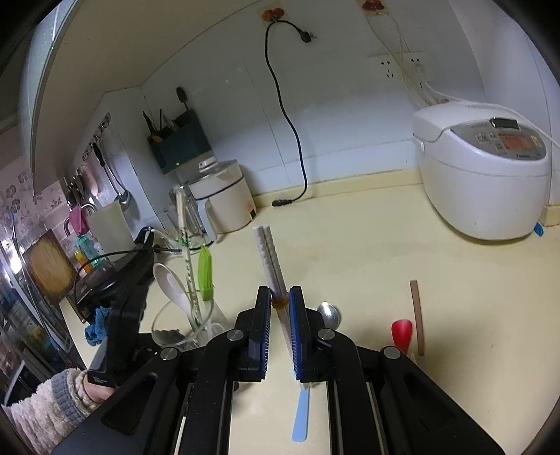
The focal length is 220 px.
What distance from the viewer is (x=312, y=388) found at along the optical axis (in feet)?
0.610

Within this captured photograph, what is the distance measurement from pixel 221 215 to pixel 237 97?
1.197ft

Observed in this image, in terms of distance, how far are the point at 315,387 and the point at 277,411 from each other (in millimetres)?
48

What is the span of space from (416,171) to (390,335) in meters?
0.473

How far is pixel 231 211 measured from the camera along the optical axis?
59.9cm

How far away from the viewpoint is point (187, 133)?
584mm

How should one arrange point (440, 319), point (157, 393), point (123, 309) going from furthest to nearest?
point (440, 319)
point (123, 309)
point (157, 393)

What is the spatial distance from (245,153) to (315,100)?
0.277 meters

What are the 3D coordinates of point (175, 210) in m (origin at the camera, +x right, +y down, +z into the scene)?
(-0.289, -0.079, 0.566)

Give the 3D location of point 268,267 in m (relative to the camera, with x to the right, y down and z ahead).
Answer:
(-0.004, 0.015, 0.108)

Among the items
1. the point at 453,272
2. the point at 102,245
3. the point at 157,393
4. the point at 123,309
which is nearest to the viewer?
the point at 157,393

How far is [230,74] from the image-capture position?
49.8 cm

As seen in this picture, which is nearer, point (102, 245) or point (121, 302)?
point (121, 302)

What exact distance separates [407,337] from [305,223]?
37.2 centimetres

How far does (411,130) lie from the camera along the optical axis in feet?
1.412

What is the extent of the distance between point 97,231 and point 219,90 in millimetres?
572

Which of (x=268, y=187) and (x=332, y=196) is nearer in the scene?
(x=332, y=196)

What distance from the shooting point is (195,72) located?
1.699 feet

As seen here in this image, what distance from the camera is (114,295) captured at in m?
0.436

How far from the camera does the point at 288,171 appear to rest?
2.070 feet

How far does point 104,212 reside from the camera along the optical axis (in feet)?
1.583

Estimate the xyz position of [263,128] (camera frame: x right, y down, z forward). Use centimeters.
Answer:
(-4.0, -32.2, 57.9)

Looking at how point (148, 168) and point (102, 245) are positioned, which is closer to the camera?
point (102, 245)
